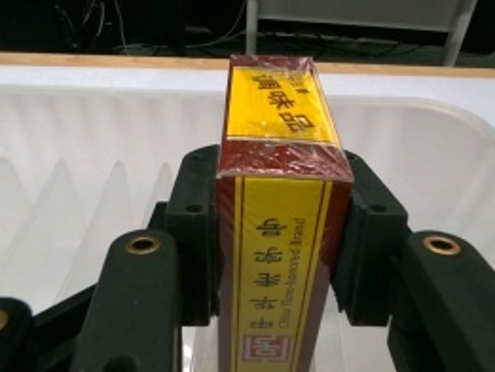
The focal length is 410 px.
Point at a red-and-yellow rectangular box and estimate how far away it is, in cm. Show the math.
Position in the image: (285, 177)
Edge pixels: (220, 223), (342, 223)
Size in pixels = 342 − 220 = 122 px
Real size ≈ 2.4 cm
Distance from the camera = focal length × real size / size in pixels = 410 × 2.4 / 122 = 8.1 cm
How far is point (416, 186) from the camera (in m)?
0.178
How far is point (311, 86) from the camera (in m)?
0.110
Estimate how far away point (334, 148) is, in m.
0.084
